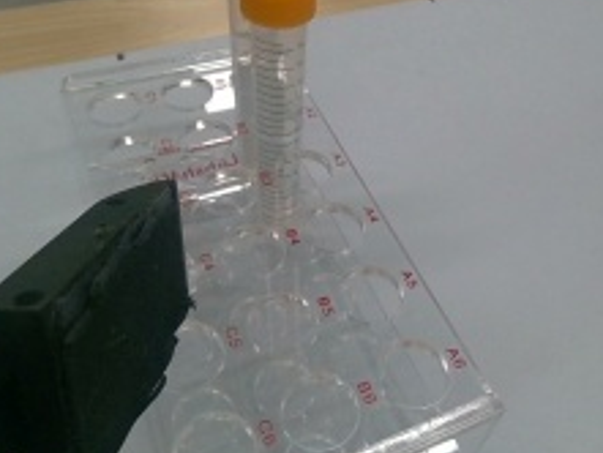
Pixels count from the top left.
Can you tell me which is farther away, the spot at pixel (549,107) or the spot at pixel (25,290)?
spot at pixel (549,107)
So how far away from us is the spot at pixel (72,244) in this picture, in cm? A rough figure will do.
8
Estimate depth: the spot at pixel (481,418). In cm, please. A rough figure will do.
13
Estimate depth: the spot at pixel (4,407). In cm, please. A rough figure will do.
7
